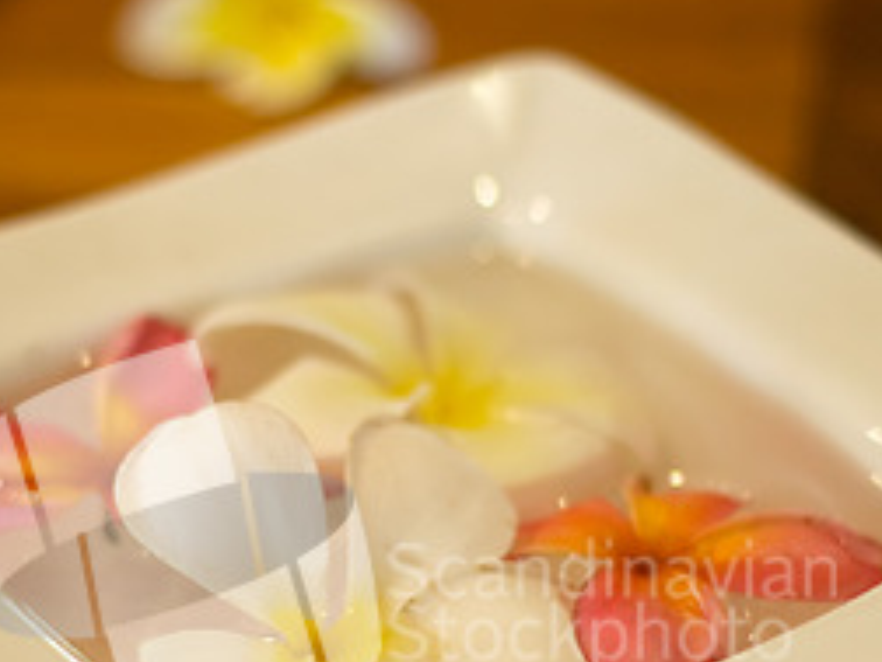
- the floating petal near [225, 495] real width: 2.9 cm
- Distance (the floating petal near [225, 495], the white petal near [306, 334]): 6.9 cm
